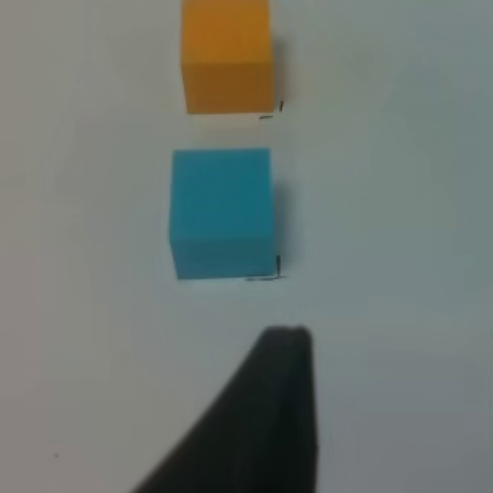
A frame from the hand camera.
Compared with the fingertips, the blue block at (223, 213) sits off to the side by 60 millimetres left.
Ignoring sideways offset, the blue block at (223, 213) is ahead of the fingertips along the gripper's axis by 218 millimetres.
